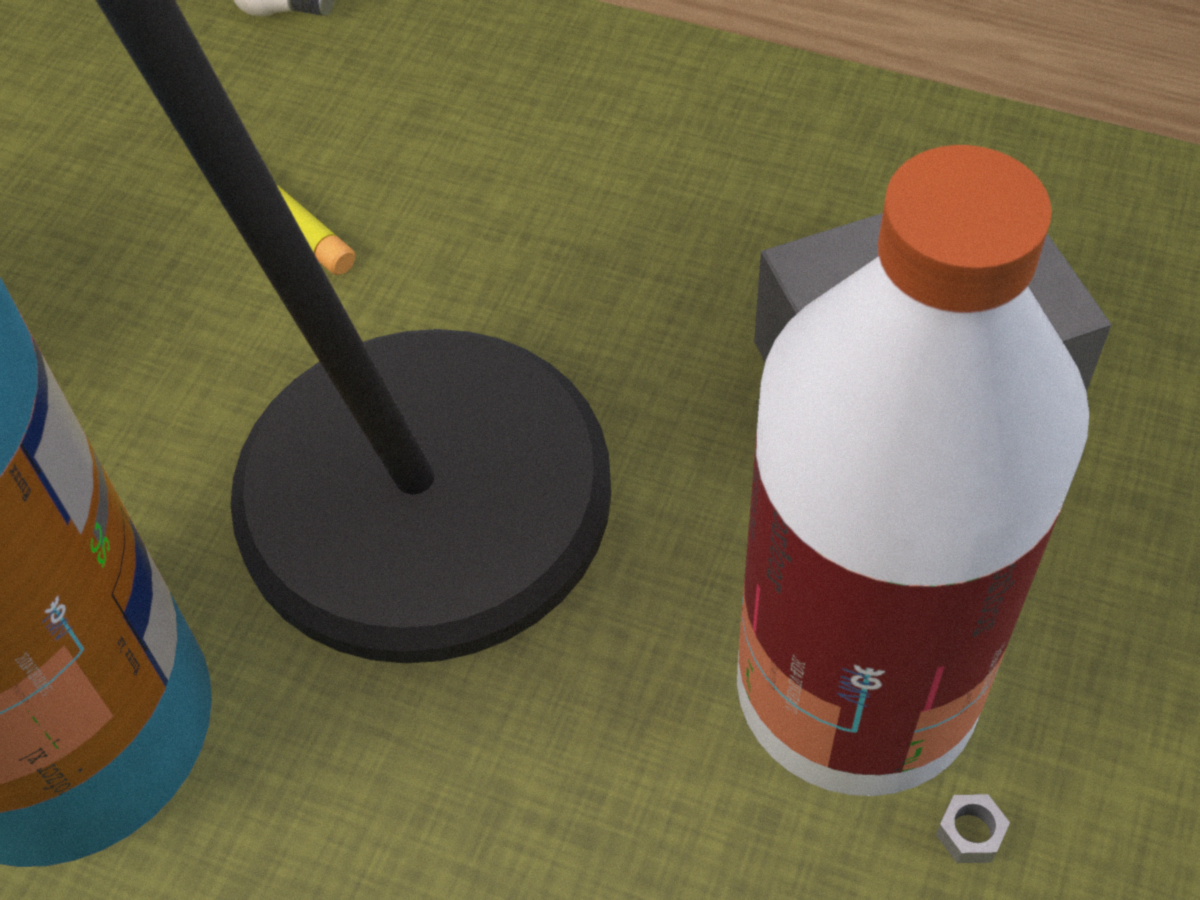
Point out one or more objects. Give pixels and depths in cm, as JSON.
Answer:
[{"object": "nut", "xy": [984, 813], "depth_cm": 43.3}]

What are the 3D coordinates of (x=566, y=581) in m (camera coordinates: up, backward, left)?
(-0.038, -0.467, 0.010)

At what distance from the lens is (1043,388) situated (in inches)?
12.56

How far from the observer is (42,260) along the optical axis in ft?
1.839

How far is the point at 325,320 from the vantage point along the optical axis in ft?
1.240

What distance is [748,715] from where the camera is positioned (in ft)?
1.477

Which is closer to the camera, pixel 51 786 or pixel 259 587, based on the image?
pixel 51 786

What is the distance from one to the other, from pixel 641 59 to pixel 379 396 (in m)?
0.239

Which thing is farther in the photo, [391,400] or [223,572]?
[223,572]

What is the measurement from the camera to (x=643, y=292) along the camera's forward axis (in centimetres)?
54.3

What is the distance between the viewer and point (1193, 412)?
20.01 inches

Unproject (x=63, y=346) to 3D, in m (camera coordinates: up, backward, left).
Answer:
(0.035, -0.539, 0.181)

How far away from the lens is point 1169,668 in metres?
0.460

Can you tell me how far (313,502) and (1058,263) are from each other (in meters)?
0.236

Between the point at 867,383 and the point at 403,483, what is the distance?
0.193 meters

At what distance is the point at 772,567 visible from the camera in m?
0.373

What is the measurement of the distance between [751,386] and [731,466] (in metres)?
0.032

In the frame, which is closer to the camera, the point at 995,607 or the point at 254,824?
the point at 995,607
